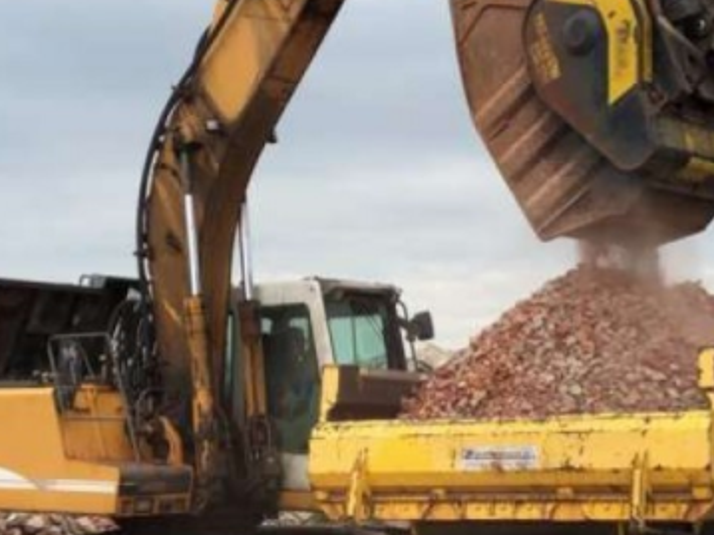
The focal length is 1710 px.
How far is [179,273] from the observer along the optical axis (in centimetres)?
1099

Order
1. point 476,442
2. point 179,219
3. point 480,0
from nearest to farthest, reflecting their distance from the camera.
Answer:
point 476,442, point 480,0, point 179,219

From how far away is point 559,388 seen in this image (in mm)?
8178

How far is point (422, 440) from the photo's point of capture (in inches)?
312

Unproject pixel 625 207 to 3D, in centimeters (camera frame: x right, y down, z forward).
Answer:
(134, -30, 854)

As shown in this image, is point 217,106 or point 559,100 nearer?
point 559,100

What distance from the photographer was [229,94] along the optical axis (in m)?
10.8

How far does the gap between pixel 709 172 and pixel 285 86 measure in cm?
308

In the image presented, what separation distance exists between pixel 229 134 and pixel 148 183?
71 cm

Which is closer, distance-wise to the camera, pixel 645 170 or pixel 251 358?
pixel 645 170

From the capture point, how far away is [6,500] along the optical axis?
10.8 m

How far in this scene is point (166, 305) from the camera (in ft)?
36.2

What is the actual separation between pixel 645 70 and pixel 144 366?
163 inches

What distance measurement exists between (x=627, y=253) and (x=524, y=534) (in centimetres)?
174

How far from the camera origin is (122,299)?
11805mm

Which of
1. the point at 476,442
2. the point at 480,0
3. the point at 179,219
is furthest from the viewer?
the point at 179,219

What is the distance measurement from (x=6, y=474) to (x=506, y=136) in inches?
157

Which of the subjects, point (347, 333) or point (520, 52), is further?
point (347, 333)

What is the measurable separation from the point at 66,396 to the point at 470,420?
3.59 m

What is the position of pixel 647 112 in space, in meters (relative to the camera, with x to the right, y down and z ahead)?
(1.43, -0.76, 8.40)

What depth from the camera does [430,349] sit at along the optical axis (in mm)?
20319

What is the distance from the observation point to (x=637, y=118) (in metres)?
8.42

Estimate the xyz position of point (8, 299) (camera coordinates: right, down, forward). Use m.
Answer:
(-2.34, 0.22, 11.61)
